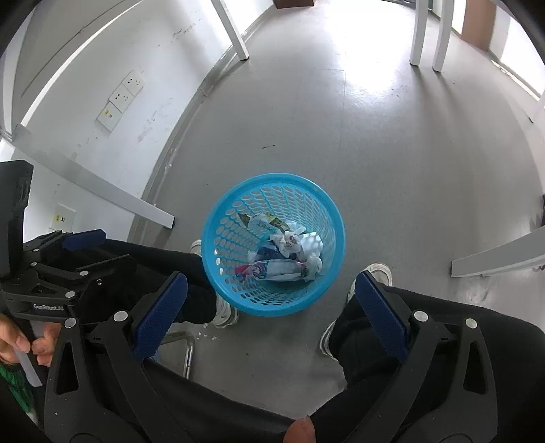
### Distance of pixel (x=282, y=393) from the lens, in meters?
~0.467 m.

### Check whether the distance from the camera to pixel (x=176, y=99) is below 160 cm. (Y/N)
Y.

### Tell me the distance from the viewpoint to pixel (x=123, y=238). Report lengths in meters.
~0.690 m.

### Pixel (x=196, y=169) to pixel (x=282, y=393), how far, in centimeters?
~88.0 cm.

